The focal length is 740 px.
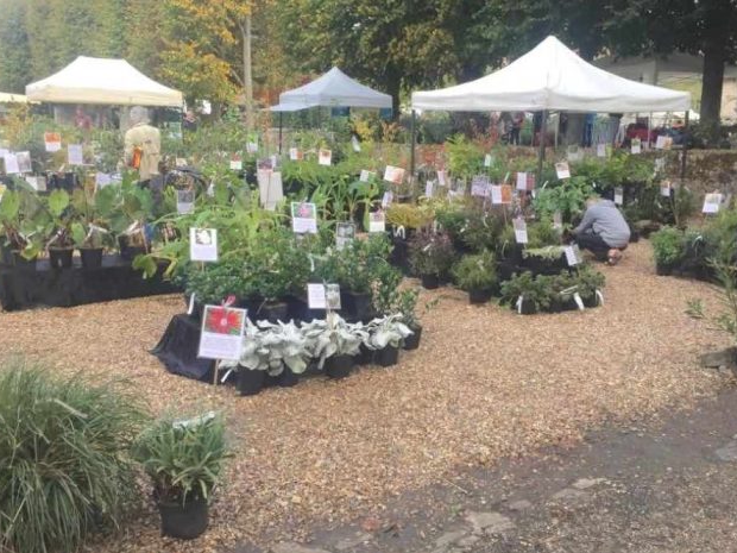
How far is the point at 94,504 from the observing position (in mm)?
2638

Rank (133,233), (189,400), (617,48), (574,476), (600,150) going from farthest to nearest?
(617,48) → (600,150) → (133,233) → (189,400) → (574,476)

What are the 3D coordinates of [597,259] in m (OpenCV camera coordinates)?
(2.57, -0.19, 8.28)

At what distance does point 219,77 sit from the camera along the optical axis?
87.2ft

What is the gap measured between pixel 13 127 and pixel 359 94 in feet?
19.9

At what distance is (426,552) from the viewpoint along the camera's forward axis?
2.79 meters

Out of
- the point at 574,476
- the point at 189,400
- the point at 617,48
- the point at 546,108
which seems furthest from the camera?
the point at 617,48

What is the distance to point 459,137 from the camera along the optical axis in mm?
10240

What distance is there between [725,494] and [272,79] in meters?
29.5

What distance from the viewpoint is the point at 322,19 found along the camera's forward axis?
22.1 meters

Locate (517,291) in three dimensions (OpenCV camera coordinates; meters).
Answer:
(1.24, 0.13, 6.15)

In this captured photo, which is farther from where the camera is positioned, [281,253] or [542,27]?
[542,27]

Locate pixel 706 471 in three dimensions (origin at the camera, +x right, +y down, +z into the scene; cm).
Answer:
(161, 93, 349)

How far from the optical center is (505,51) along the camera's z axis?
57.5 feet

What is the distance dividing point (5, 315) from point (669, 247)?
6.16 m

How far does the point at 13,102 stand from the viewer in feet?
54.7

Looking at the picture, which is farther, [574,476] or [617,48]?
[617,48]

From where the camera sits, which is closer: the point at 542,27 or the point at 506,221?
the point at 506,221

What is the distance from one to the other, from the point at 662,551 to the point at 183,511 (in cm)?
181

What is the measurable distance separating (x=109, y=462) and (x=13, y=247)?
387 cm

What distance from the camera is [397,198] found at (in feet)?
28.3

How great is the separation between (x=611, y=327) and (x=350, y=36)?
17424 millimetres

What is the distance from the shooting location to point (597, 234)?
26.6 ft
